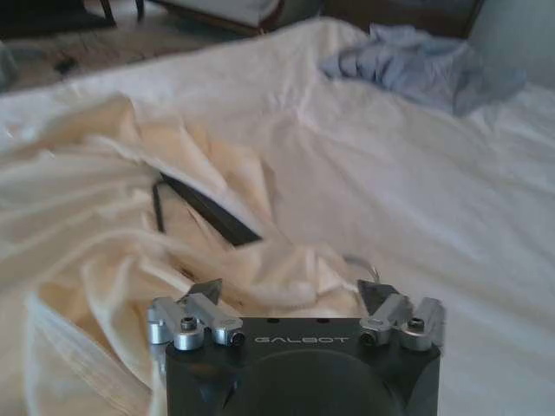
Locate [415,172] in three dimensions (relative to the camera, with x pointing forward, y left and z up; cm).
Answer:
(56.0, -23.5, 6.4)

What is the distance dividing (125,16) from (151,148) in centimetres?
379.1

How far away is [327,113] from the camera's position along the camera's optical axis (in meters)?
0.701

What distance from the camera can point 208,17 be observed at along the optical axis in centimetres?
296.5

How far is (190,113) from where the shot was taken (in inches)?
24.52

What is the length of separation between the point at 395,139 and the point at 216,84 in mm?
391

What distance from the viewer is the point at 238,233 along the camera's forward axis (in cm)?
38.5

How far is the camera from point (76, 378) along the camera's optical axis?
0.815 ft

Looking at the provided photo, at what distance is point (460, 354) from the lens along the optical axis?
32.7 cm

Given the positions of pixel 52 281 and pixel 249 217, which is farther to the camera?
pixel 249 217

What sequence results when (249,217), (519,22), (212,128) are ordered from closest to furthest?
(249,217) < (212,128) < (519,22)

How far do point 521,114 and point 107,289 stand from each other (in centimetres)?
107.2

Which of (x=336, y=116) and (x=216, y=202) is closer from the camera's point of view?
(x=216, y=202)

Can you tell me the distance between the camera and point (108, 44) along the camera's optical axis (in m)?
2.732

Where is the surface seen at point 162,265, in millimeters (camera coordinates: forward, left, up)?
(306, 99, -50)

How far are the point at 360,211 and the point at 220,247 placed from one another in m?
0.209

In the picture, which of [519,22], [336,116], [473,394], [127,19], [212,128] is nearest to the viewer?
[473,394]

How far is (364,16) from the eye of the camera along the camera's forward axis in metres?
2.574

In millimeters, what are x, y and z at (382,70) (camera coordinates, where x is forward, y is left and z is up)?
(876, -284, 362)

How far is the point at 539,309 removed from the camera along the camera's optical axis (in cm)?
37.9

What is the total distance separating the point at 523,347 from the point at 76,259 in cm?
45.4

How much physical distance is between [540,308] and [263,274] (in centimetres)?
31.9

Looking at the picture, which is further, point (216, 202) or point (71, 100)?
point (71, 100)
